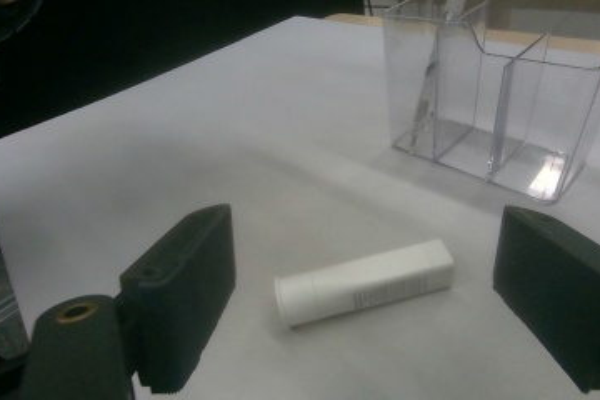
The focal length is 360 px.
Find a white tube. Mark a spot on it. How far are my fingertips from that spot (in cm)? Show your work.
Where the fingertips would meet: at (359, 221), depth ~ 11.2 cm
White tube: at (389, 277), depth ~ 17.6 cm
Forward = object depth - fingertip depth = 17.6 - 11.2 = 6.4 cm
Right of the fingertips ~ 1.9 cm
Down from the fingertips ~ 3.1 cm
Straight-line distance = sqrt(forward**2 + right**2 + down**2) = sqrt(6.4**2 + 1.9**2 + 3.1**2) = 7.4 cm
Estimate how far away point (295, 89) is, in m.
0.406
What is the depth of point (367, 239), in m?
0.225
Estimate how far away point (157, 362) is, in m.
0.065
